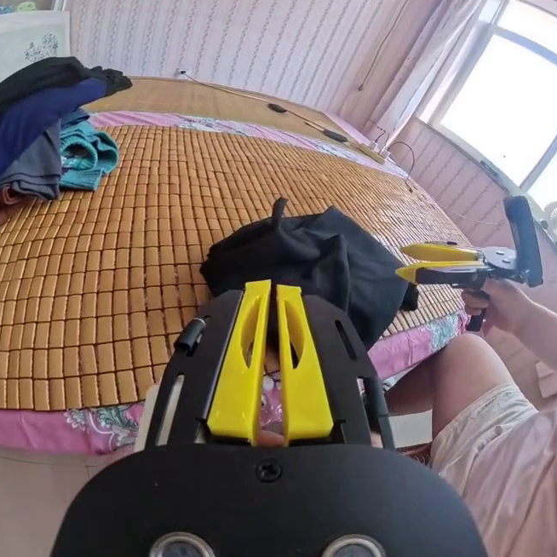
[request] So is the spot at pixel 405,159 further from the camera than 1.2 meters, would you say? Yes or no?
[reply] Yes.
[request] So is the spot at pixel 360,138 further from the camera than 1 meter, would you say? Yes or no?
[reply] Yes.
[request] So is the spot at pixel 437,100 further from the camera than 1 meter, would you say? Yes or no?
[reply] Yes.
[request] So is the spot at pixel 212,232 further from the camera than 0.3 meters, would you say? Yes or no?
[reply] Yes.
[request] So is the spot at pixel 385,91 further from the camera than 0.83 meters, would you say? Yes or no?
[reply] Yes.
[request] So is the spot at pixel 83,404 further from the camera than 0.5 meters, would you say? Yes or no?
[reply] No.
